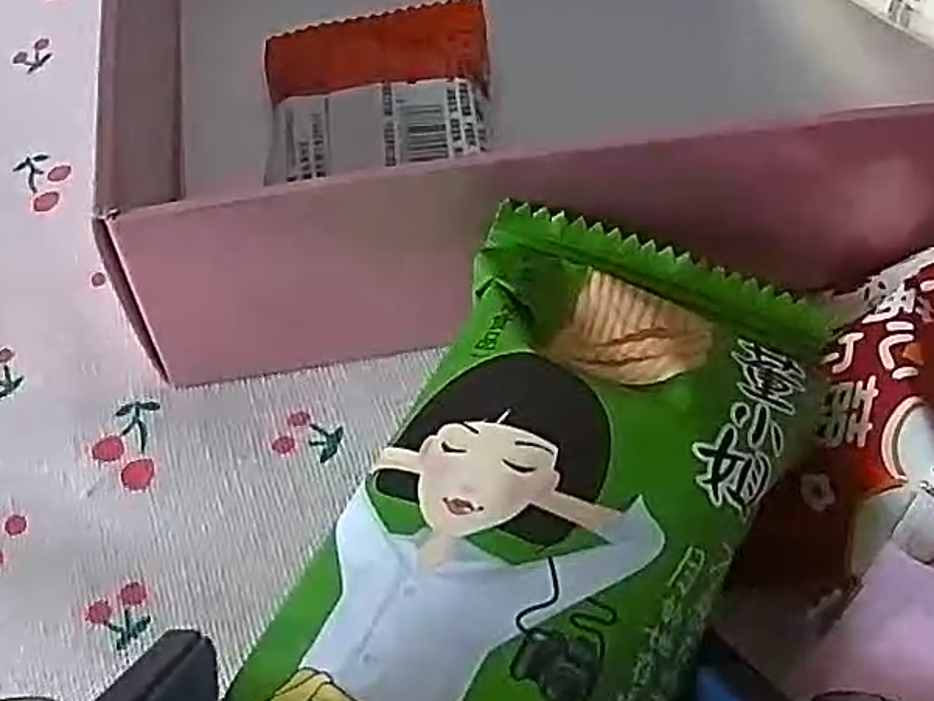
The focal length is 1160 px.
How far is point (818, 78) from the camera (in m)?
0.248
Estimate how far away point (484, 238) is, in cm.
18.8
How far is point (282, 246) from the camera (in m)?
0.181
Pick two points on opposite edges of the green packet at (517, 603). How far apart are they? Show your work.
Physical size: about 4.5 cm
Endpoints: (341, 515), (678, 685)
Size in pixels = sqrt((678 - 341)^2 + (685 - 515)^2) = 377 px
